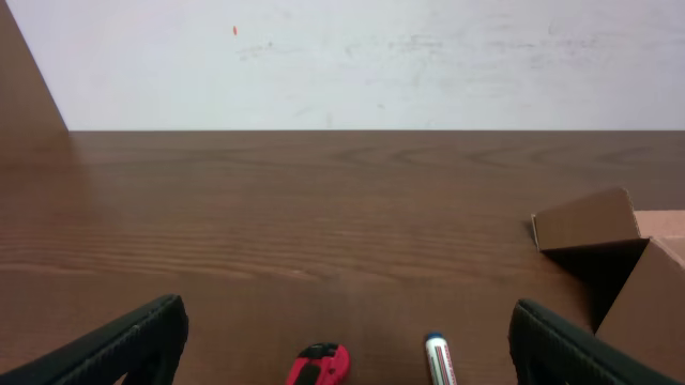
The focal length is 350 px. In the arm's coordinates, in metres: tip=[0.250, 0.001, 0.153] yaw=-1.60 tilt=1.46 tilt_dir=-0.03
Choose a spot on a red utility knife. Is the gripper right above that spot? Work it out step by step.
Red utility knife: at (322, 363)
Going straight down, the gripper lands: below the picture
Gap right in the picture ≈ -0.018 m
Gap up in the picture ≈ 0.078 m
Picture right, in the arm's axes = (cos(yaw), sin(yaw)) = (cos(-1.60), sin(-1.60)) = (-0.029, -1.000)
Picture up, in the arm's axes = (-sin(yaw), cos(yaw)) = (1.000, -0.029)
Move = gap right × picture right + gap up × picture up = -0.018 × (-0.029, -1.000) + 0.078 × (1.000, -0.029) = (0.079, 0.016) m
Goal = tip + move = (0.250, 0.001) + (0.079, 0.016) = (0.329, 0.017) m
Length of the move = √(0.079² + 0.016²) = 0.081 m
Lined up (within 0.02 m)? 0.081 ≥ 0.02, so no
